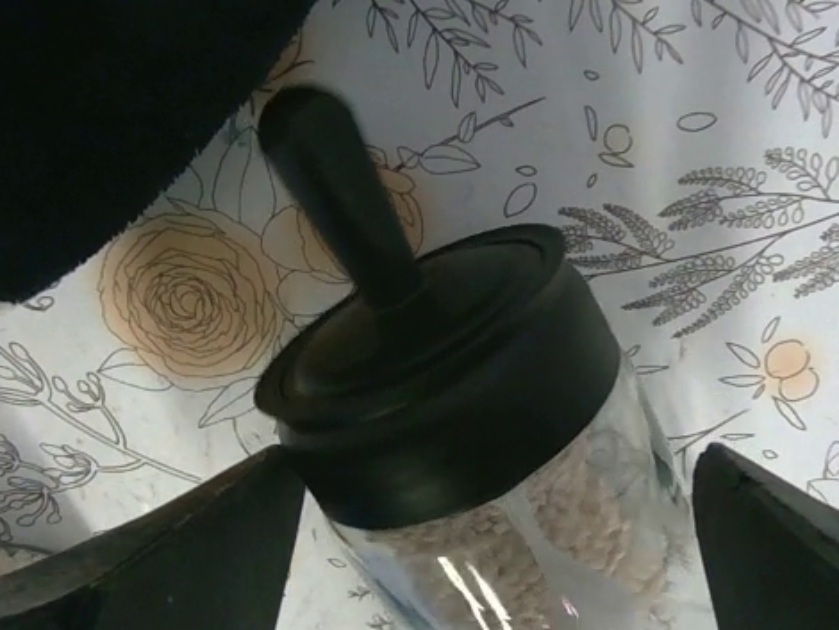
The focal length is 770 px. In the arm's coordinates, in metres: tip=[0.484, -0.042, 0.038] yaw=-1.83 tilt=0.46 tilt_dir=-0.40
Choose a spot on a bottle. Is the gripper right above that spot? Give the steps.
Bottle: at (450, 395)
Going straight down, the gripper lands at: (494, 453)
Gap right in the picture ≈ -0.008 m
Gap up in the picture ≈ 0.023 m
Picture right, in the arm's axes = (cos(yaw), sin(yaw)) = (cos(-1.83), sin(-1.83)) = (-0.256, -0.967)
Picture up, in the arm's axes = (-sin(yaw), cos(yaw)) = (0.967, -0.256)
Move = gap right * picture right + gap up * picture up = -0.008 * (-0.256, -0.967) + 0.023 * (0.967, -0.256) = (0.024, 0.002) m
Goal = tip + move = (0.484, -0.042) + (0.024, 0.002) = (0.508, -0.040) m
Length of the move = sqrt(0.024^2 + 0.002^2) = 0.024 m
Lined up (within 0.02 m)? 0.024 >= 0.02, so no
